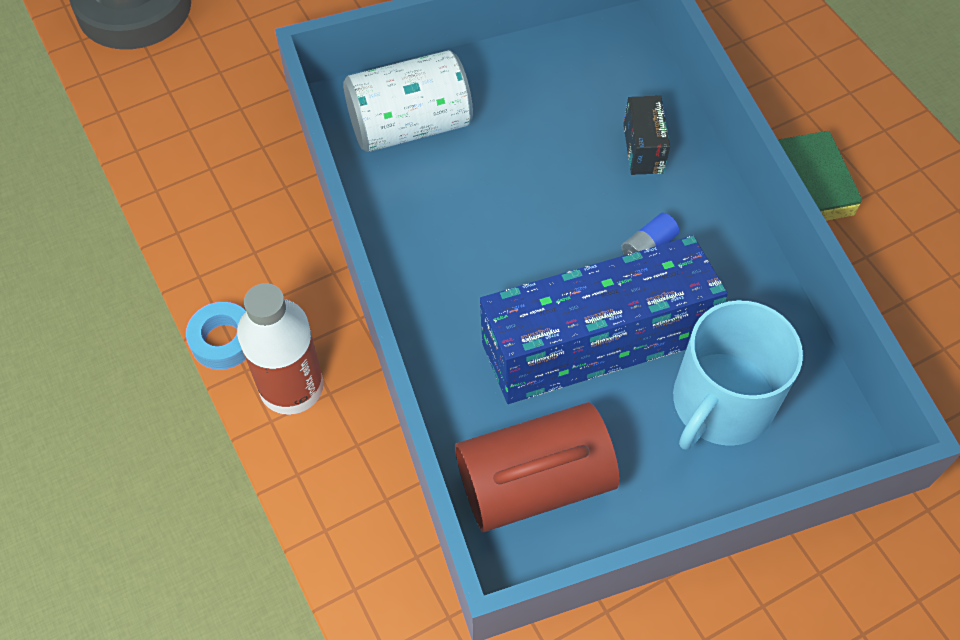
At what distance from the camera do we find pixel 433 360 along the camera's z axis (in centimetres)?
98.7

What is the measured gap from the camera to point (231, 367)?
986mm

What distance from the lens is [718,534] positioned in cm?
83.4

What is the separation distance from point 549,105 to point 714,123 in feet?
0.540

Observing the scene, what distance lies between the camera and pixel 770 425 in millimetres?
957

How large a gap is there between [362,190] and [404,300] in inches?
5.13

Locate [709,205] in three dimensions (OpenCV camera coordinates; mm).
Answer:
(219, -109, 1070)

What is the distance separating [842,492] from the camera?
851mm

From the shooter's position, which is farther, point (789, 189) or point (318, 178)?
point (318, 178)

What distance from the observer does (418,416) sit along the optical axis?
2.891ft

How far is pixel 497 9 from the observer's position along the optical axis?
1.143 m

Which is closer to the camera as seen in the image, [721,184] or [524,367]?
[524,367]

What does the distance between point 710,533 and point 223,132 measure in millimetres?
616

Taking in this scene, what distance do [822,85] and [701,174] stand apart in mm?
178

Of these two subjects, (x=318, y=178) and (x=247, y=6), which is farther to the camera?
(x=247, y=6)

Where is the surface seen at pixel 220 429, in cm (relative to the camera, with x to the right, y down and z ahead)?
(-39.2, 16.5, 169.5)

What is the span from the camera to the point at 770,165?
101.8 cm
